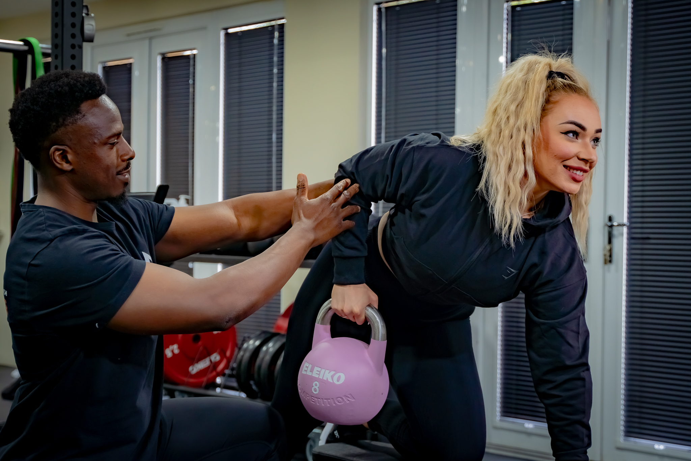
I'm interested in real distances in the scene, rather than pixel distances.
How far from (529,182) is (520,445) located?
222 centimetres

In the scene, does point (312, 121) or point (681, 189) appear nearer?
point (681, 189)

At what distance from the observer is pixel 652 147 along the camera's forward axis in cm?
284

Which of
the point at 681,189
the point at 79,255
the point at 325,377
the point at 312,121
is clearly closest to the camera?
the point at 79,255

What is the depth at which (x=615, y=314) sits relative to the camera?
112 inches

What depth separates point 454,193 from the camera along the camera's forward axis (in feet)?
4.82

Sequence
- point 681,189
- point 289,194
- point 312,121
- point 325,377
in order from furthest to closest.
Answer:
1. point 312,121
2. point 681,189
3. point 289,194
4. point 325,377

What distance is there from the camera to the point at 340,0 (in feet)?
11.2

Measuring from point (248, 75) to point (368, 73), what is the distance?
109cm

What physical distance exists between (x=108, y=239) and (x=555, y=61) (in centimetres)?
130

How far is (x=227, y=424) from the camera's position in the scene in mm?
1451

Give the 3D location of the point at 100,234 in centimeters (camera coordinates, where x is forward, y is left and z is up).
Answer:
(118, 56, -1)

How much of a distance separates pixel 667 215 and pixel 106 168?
111 inches

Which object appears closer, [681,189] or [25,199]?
[681,189]

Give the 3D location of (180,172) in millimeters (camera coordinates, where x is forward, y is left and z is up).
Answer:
(4301, 1387, 484)

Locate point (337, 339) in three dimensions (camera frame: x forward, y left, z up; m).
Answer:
(1.59, 0.02, -0.34)

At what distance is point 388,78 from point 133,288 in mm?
2714

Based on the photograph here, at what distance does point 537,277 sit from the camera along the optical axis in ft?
4.76

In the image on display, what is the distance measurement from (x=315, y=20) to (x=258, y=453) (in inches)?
114

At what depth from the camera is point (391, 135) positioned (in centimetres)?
346

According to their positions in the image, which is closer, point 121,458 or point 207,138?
point 121,458

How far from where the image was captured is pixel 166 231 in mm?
1585

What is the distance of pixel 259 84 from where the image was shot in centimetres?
398
